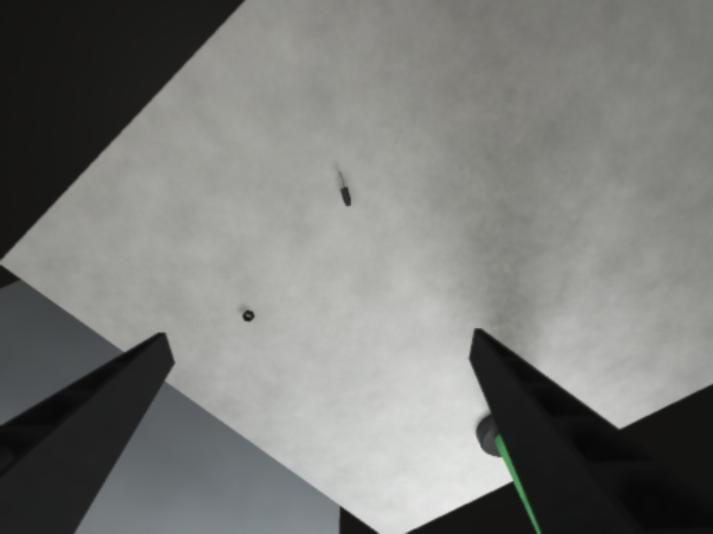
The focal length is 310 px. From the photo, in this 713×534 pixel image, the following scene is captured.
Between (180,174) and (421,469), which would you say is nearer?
(180,174)

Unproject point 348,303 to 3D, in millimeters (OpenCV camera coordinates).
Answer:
(-10, 48, 407)

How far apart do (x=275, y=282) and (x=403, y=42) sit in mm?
291

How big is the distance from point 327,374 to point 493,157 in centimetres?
35.5

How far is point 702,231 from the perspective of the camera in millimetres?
390

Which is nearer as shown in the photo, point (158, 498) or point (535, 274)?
point (535, 274)

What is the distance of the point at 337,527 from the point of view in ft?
2.397

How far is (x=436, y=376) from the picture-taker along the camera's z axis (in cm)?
46.4

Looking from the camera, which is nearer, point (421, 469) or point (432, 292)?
point (432, 292)

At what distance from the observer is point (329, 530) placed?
706mm

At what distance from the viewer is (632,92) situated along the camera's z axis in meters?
0.323

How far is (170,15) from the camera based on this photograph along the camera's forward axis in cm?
97.9

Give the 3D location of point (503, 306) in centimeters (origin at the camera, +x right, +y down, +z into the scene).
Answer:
(19.8, 5.4, 42.0)

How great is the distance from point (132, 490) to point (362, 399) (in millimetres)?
360

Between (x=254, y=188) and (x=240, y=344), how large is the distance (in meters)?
0.213

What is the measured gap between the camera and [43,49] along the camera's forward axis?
3.271ft

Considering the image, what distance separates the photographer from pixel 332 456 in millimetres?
523
